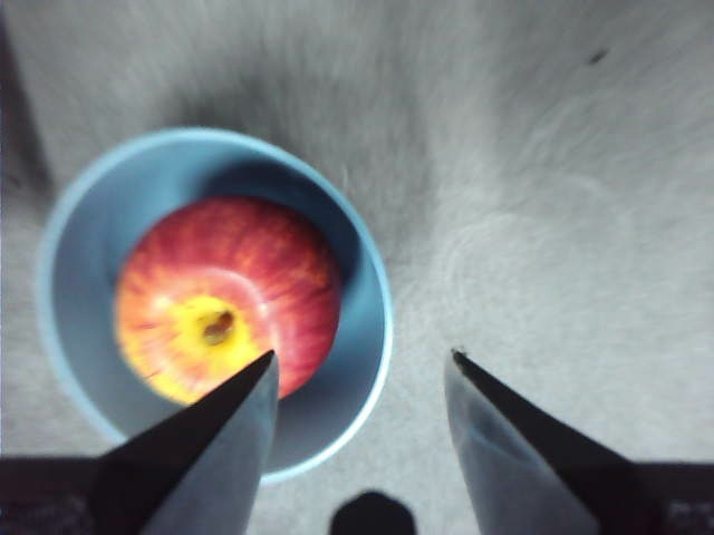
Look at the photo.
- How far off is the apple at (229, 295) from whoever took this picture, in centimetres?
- I'd say 16.0 cm.
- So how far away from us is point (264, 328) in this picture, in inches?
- 6.4 in or so.
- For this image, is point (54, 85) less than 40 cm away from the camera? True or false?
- True
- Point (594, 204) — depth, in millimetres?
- About 204 mm.
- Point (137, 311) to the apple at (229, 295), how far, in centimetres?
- Close to 3.1 cm.
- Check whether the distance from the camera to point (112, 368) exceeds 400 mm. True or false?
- False
